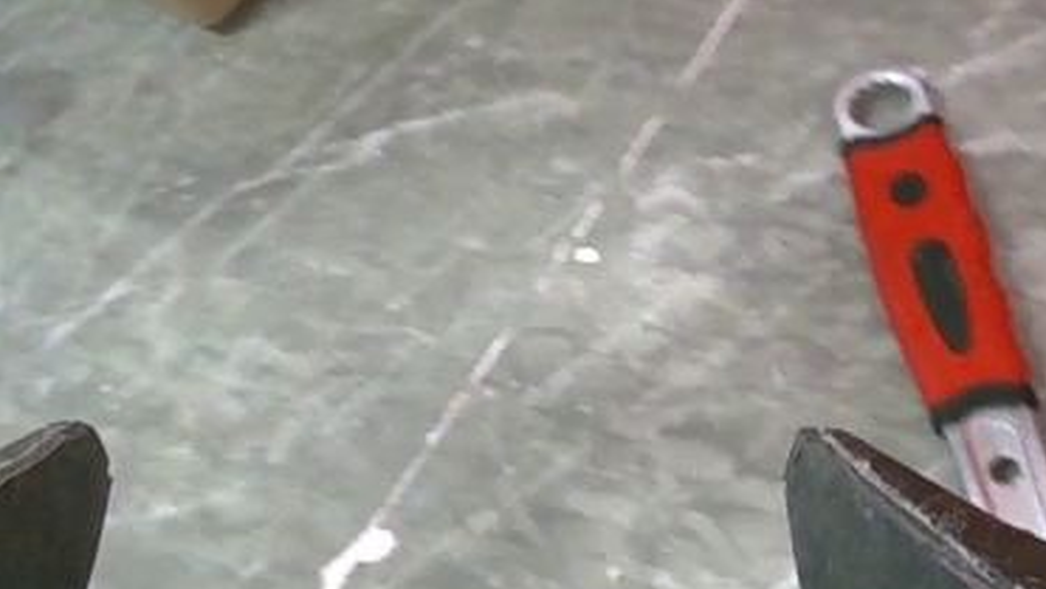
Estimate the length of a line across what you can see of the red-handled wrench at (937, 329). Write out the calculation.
True size ≈ 3.2 cm
Endpoints: (898, 343), (1008, 306)
Size in the image = √((1008 - 898)² + (343 - 306)²) = 116 px
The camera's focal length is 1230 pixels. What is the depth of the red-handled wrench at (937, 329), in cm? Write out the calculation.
Depth = focal length × true size / size in the image = 1230 × 3.2 / 116 = 33.9 cm
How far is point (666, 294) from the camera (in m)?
0.420
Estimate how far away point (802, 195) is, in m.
0.418
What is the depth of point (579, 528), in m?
0.389
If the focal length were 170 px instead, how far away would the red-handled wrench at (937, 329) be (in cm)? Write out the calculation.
Depth = focal length × true size / size in the image = 170 × 3.2 / 116 = 4.7 cm
